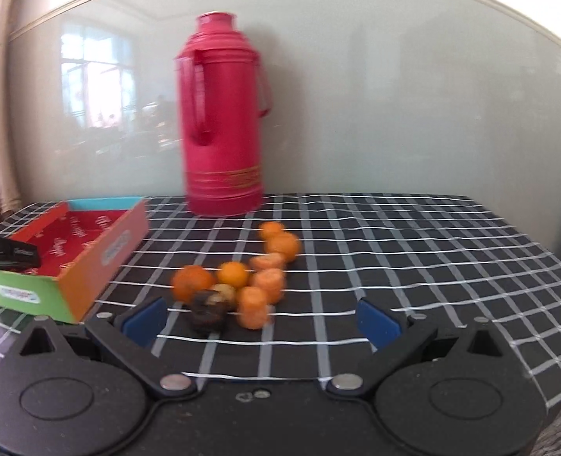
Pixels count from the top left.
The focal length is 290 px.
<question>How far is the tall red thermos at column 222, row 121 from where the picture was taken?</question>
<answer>The depth is 0.426 m.</answer>
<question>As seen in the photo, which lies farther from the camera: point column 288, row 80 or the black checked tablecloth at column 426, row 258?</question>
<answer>Point column 288, row 80 is the more distant one.</answer>
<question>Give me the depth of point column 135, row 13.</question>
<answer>It's roughly 0.456 m from the lens.</answer>
